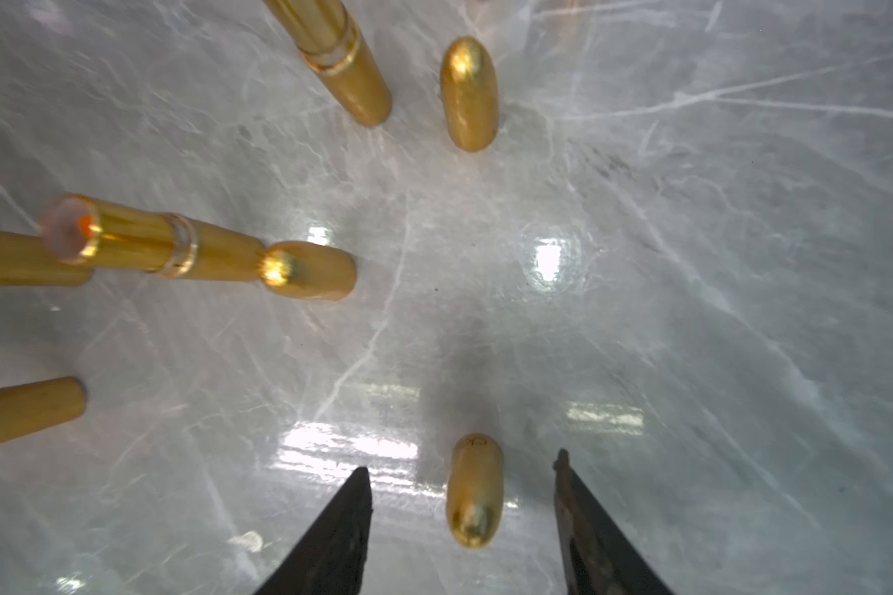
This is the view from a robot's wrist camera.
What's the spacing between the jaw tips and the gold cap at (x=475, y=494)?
0.5 cm
